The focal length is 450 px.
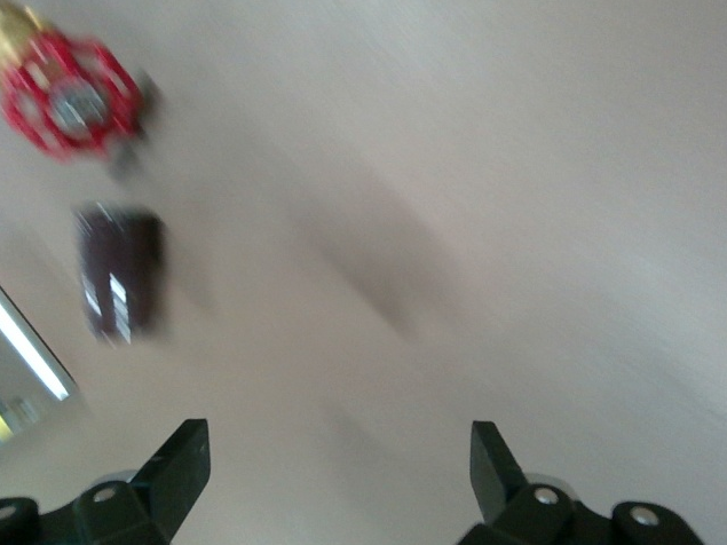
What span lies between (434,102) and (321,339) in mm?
122

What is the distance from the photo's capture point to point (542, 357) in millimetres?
201

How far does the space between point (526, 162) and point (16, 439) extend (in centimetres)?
34.1

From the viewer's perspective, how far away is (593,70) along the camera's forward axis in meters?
0.170

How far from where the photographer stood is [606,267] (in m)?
0.186

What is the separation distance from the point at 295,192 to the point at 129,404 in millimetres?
163

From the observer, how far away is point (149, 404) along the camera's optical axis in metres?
0.254

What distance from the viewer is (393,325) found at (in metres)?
0.212

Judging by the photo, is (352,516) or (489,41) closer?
(489,41)

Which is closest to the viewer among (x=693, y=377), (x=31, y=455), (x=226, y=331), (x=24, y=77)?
(x=24, y=77)

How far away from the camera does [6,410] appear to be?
23.1cm

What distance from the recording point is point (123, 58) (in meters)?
0.207

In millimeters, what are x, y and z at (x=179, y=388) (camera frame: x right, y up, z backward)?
(-103, -65, -247)

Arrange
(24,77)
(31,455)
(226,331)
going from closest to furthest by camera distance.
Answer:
1. (24,77)
2. (226,331)
3. (31,455)

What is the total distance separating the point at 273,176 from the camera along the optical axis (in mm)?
206

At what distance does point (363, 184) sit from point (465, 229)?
0.161ft

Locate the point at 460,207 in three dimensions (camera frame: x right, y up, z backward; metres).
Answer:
(0.042, 0.028, -0.193)

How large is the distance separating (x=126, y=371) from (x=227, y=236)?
4.17 inches

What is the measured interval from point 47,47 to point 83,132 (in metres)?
0.034

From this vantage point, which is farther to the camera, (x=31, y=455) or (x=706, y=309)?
(x=31, y=455)

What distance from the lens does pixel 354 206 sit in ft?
0.662

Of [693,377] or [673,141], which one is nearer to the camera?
[673,141]

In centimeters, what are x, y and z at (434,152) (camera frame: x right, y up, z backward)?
(3.0, 5.1, -18.9)
